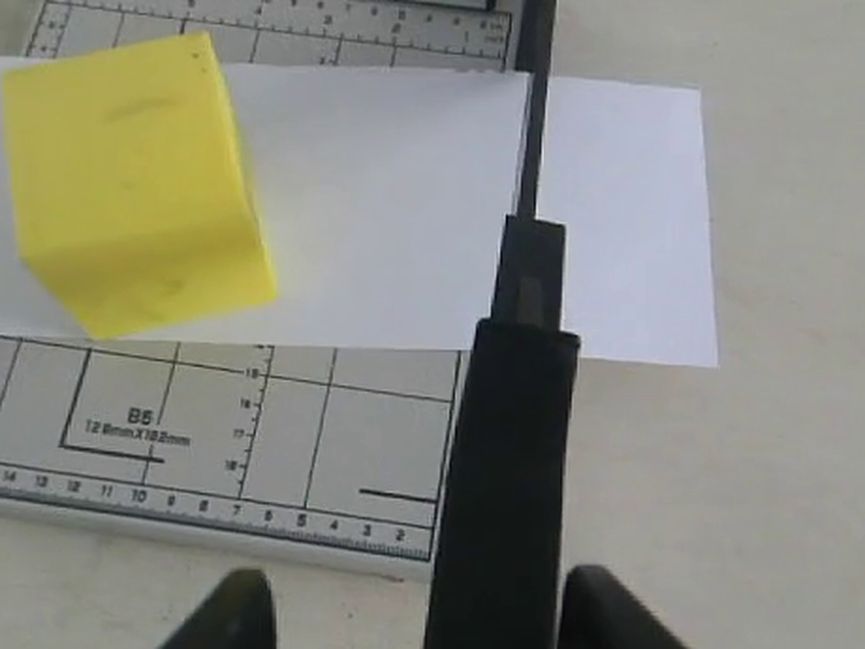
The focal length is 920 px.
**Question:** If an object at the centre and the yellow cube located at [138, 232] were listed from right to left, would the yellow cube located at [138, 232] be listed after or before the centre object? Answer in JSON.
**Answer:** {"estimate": "after"}

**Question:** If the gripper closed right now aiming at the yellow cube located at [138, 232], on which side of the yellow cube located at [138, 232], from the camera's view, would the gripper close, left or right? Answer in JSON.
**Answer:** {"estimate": "right"}

